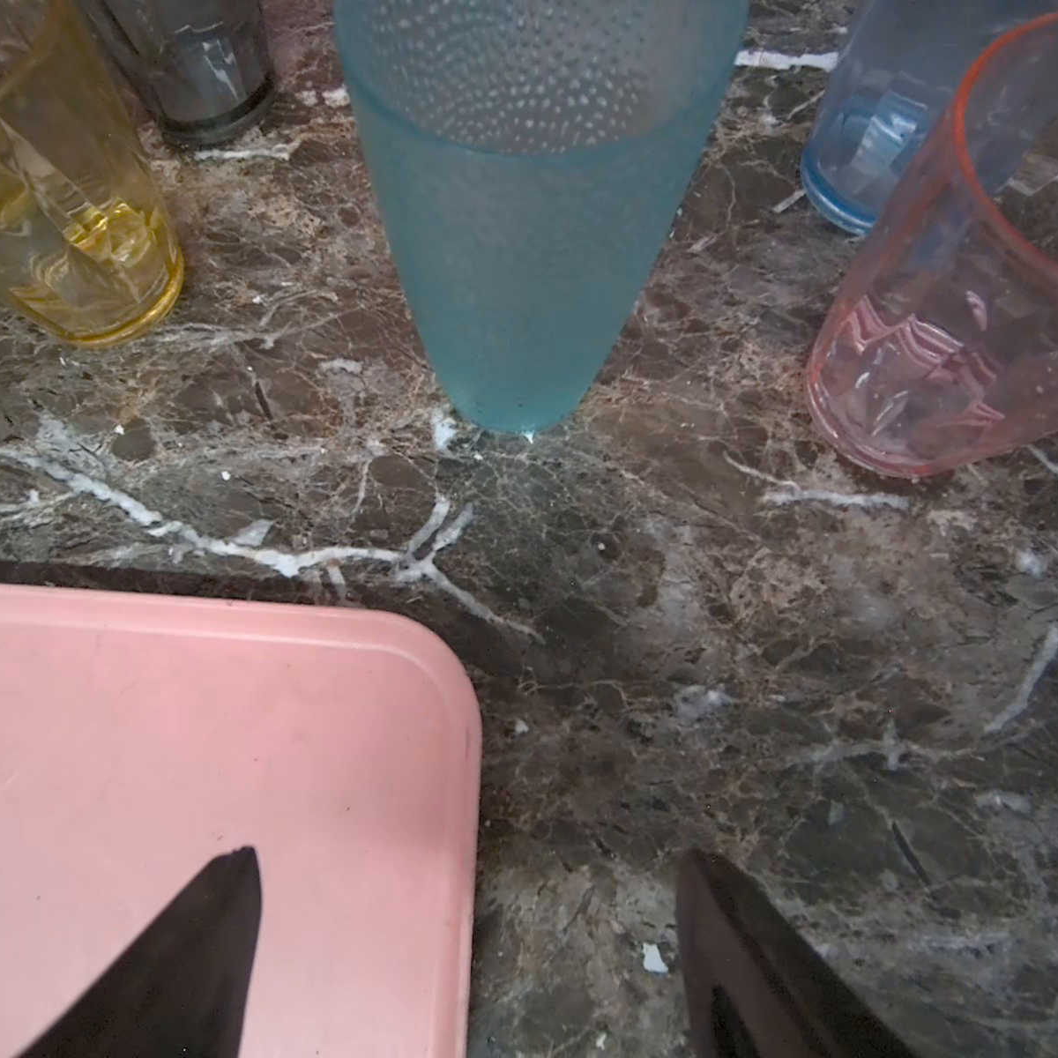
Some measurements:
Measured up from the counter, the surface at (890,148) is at 0.032 meters.
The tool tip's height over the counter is 0.089 meters.
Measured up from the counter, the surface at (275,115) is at 0.000 meters.
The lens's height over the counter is 0.194 meters.
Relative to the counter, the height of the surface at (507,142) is 0.115 meters.
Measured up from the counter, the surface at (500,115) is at 0.115 meters.
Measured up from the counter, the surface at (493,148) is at 0.115 meters.
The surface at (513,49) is 0.116 meters above the counter.
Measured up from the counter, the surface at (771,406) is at 0.000 meters.
